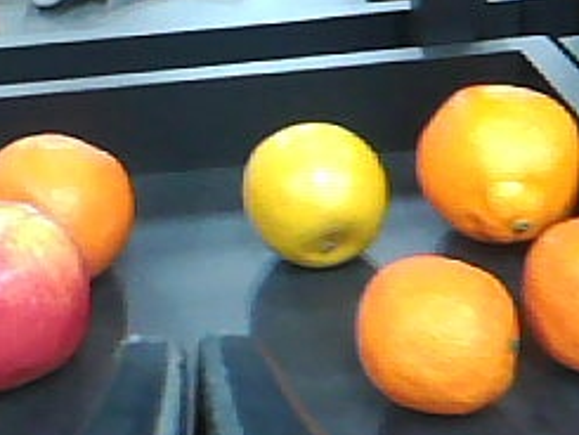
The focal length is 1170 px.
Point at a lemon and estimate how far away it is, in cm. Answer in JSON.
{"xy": [315, 190], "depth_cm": 65.9}
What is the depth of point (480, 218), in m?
0.675
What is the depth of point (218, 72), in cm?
82.8
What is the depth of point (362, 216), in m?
0.668
